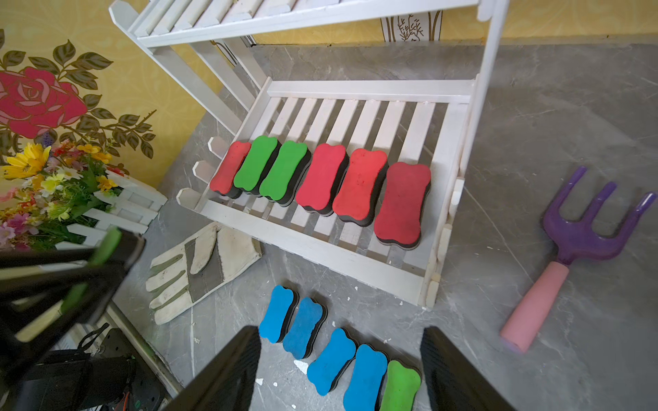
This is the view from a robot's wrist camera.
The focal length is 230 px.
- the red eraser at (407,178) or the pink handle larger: pink handle
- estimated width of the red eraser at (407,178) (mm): 33
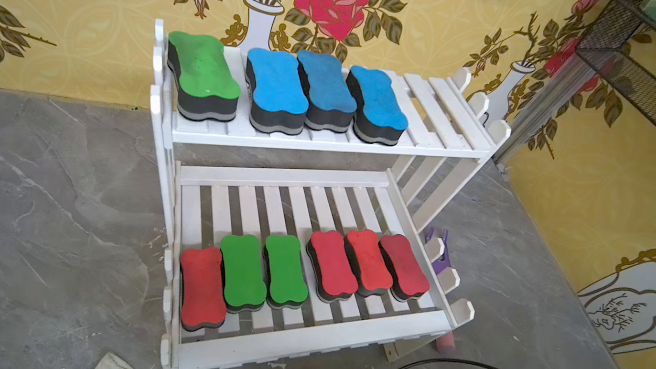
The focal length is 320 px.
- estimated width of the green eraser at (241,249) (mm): 35
